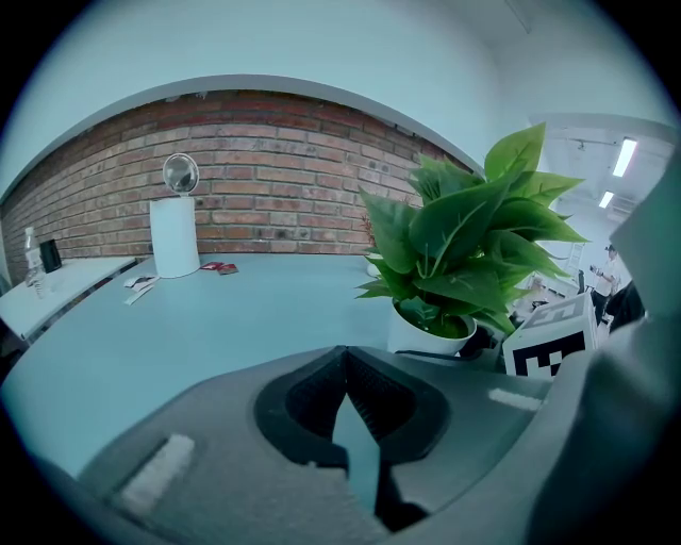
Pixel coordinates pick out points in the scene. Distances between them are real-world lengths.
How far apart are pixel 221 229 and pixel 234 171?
22.6 cm

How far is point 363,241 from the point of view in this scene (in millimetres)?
759

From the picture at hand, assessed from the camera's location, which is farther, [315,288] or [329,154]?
[329,154]

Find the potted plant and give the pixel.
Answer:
(464, 246)

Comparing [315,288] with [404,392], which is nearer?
[404,392]

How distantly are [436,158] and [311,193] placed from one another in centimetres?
75.9

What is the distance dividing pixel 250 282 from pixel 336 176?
53.2 centimetres

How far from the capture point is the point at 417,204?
31.30 inches

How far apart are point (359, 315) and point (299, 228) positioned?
47.1cm

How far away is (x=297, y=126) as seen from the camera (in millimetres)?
492

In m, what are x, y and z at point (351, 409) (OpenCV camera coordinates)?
(0.011, 0.151, 0.142)

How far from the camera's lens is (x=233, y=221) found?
543mm

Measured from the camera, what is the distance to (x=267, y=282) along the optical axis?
1.287ft

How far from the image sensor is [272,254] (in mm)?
616

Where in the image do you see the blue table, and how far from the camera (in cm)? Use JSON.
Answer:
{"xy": [212, 319], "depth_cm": 23.0}

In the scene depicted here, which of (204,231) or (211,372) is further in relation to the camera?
(204,231)

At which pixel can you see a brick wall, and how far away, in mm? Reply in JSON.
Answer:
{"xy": [276, 169], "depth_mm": 533}

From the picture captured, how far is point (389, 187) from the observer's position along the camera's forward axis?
711 mm

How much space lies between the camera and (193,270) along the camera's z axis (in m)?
0.373

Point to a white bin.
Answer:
[173, 235]

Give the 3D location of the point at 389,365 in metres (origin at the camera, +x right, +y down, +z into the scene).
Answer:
(0.025, 0.050, 0.074)
